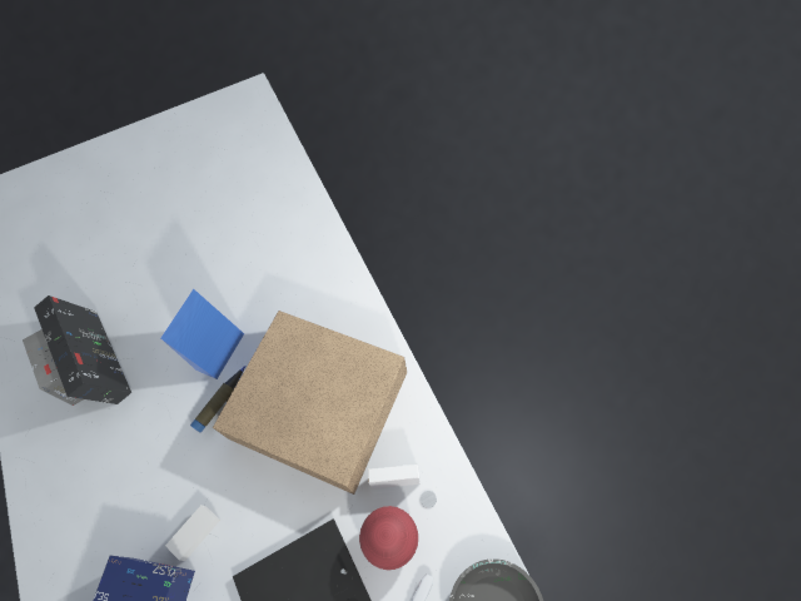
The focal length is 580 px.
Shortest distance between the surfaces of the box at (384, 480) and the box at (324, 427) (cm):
1.1
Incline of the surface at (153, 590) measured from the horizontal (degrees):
0
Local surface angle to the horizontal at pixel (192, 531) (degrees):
1
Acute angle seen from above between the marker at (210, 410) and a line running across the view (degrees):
57
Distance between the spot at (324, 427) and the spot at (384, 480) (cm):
9.4
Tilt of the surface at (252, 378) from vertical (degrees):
90
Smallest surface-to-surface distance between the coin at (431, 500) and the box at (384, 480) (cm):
1.0
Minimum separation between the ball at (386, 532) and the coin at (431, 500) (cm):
2.9
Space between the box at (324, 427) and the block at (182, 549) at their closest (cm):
8.3
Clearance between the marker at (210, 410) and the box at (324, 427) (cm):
2.4
